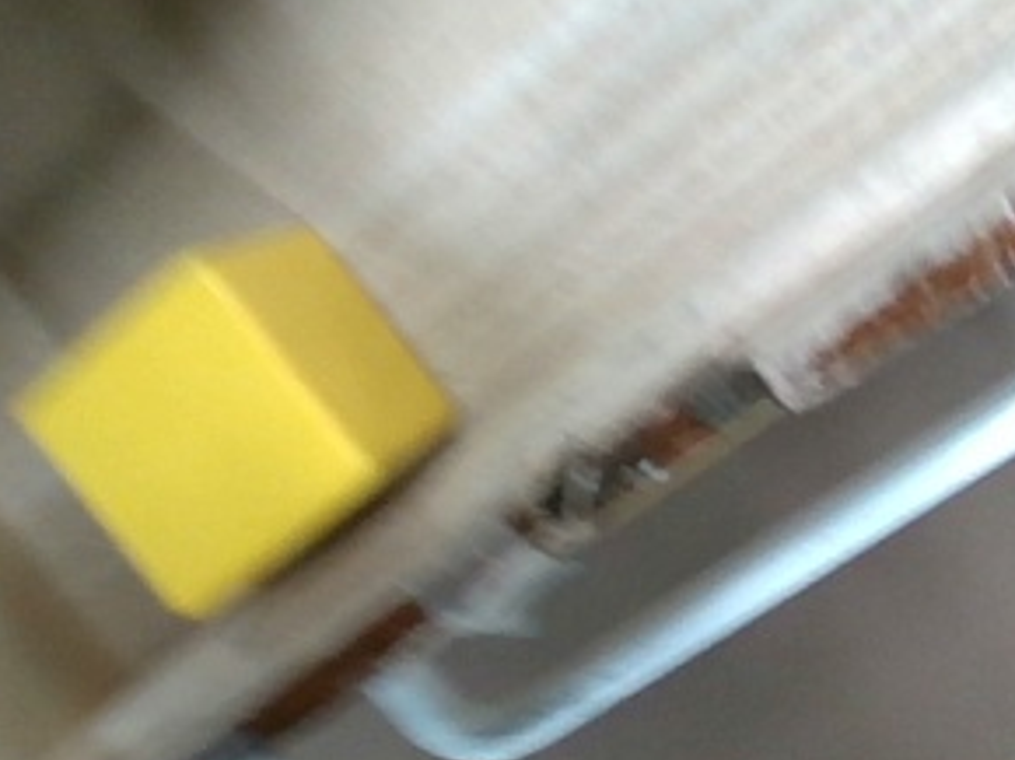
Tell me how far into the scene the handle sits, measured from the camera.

23.7 centimeters

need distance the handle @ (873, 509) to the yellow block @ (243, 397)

11.0 centimeters

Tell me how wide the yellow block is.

6.3 centimeters

